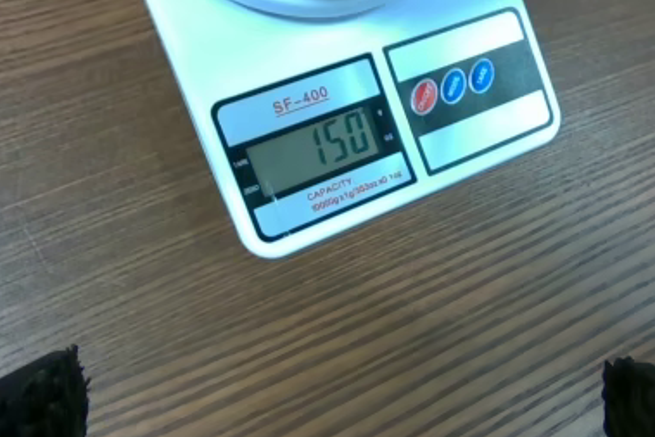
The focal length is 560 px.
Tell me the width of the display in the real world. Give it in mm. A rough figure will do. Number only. 20
